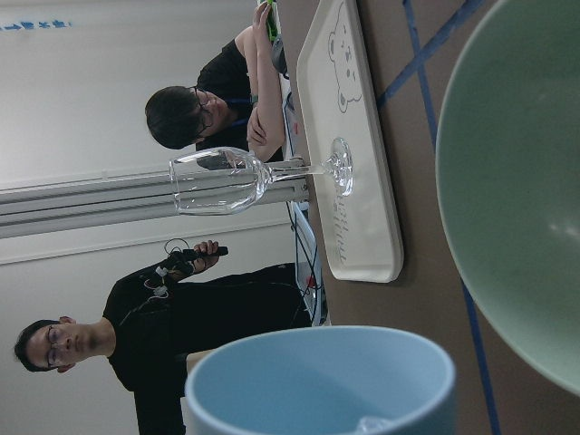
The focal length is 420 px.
camera depth of pixel [188, 258] (m): 1.33
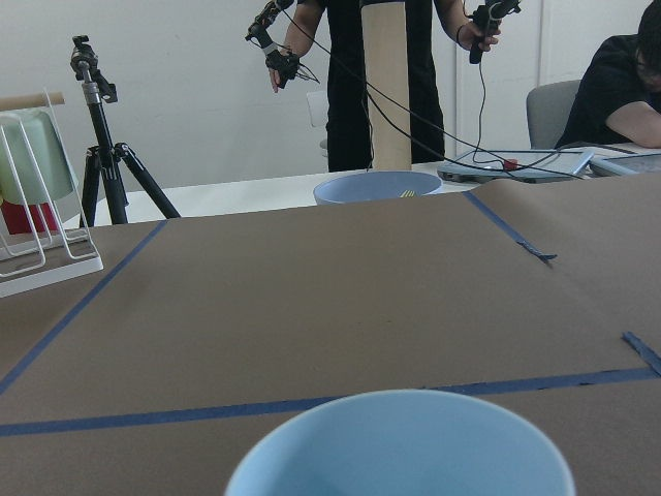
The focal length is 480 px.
camera depth of pixel [358, 296] (m): 0.39
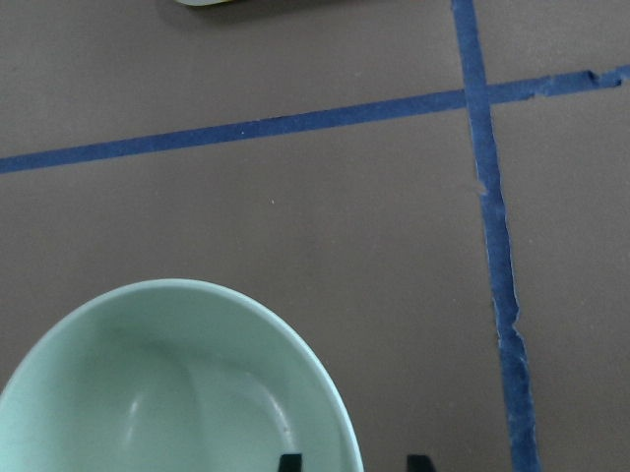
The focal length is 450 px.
camera depth of pixel [150, 287] (m): 0.16
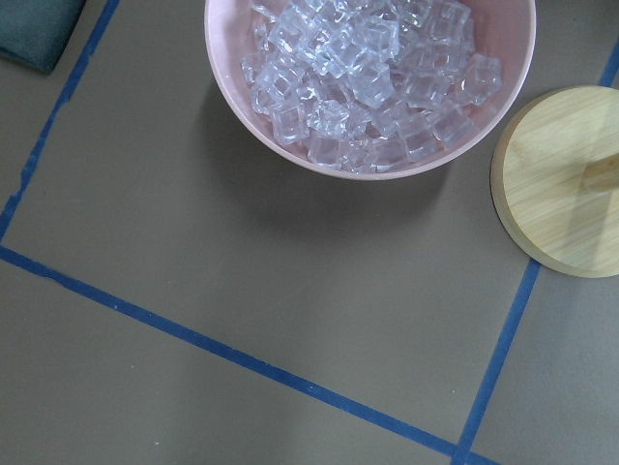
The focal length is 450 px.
camera depth of pixel [430, 39] (m): 0.31
